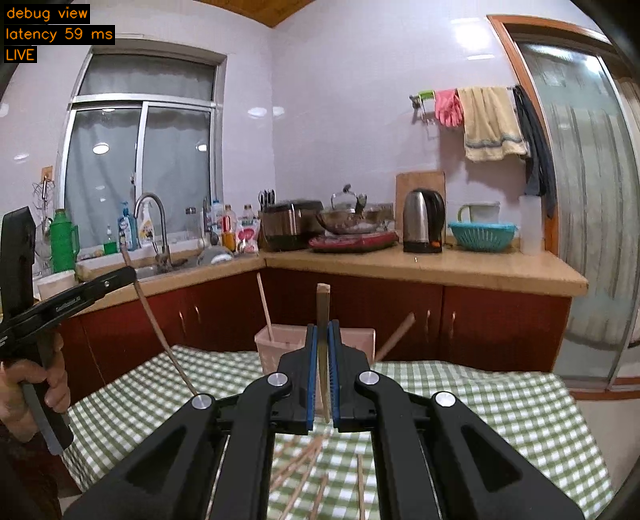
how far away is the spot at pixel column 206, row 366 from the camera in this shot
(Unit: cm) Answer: 53.3 cm
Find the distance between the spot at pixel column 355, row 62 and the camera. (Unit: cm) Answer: 110.9 cm
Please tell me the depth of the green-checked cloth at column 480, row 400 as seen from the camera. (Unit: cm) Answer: 33.3 cm
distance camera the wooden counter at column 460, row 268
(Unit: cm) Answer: 56.1 cm
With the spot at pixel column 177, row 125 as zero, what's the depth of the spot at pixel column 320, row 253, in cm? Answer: -31.0 cm
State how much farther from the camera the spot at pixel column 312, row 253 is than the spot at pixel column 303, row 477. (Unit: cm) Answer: 78.6 cm
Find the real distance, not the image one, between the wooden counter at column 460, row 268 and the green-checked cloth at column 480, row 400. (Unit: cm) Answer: 34.0 cm
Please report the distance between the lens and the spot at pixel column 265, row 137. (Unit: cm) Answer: 162.8 cm
